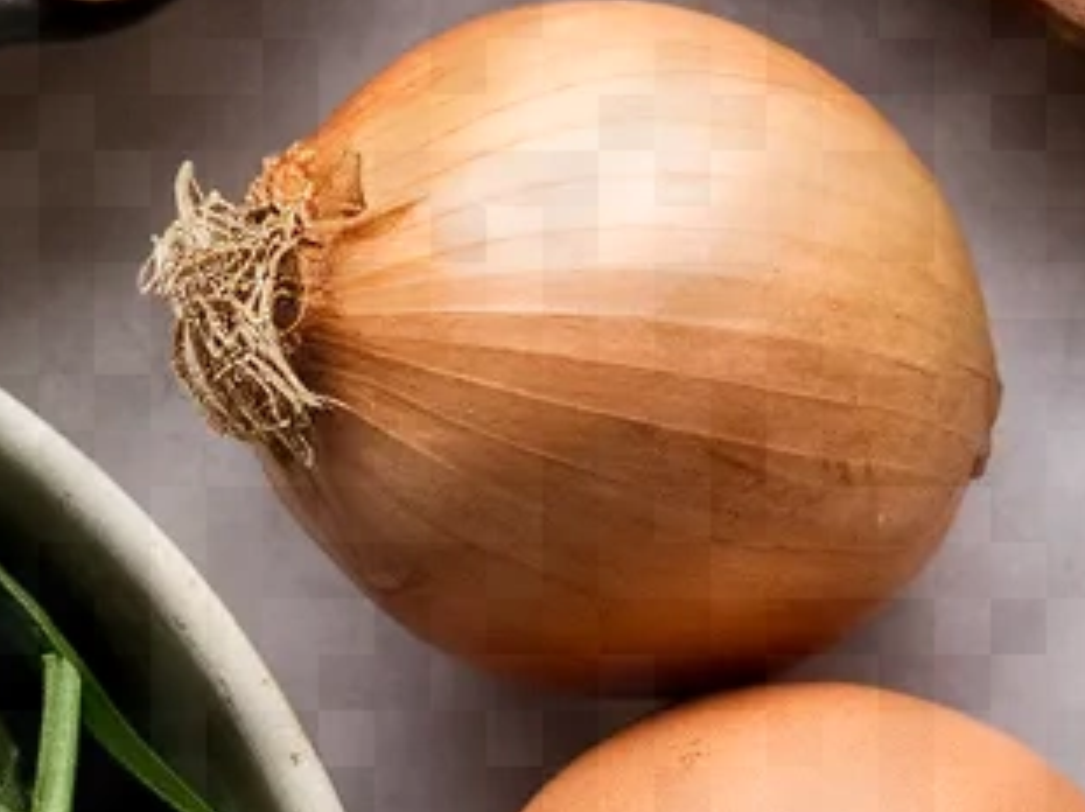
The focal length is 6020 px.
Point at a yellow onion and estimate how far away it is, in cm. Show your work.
Position in the image: (600, 341)
Endpoints: (155, 260), (992, 425)
Size in the image = √((992 - 155)² + (425 - 260)²) = 853 px
Real size ≈ 7.0 cm
Distance from the camera = focal length · real size / size in the image = 6020 · 7.0 / 853 = 49.4 cm
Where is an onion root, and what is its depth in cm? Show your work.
Position in the image: (253, 292)
Endpoints: (232, 439), (295, 141)
Size in the image = √((295 - 232)² + (439 - 141)²) = 305 px
Real size ≈ 2.5 cm
Distance from the camera = focal length · real size / size in the image = 6020 · 2.5 / 305 = 49.3 cm
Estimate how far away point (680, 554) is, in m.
0.496
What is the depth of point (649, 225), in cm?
48.6
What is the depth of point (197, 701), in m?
0.478
